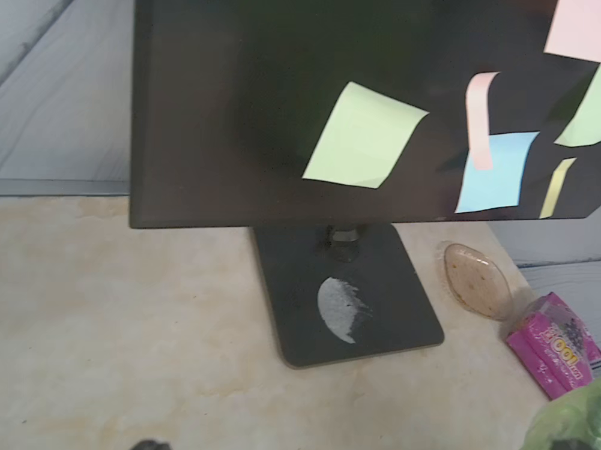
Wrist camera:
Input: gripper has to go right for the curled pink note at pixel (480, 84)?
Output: yep
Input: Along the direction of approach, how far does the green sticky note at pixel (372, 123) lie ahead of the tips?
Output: 23.2 cm
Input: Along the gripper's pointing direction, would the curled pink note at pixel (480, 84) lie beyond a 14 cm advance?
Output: yep
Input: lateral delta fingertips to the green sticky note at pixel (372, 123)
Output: 2.2 cm to the right
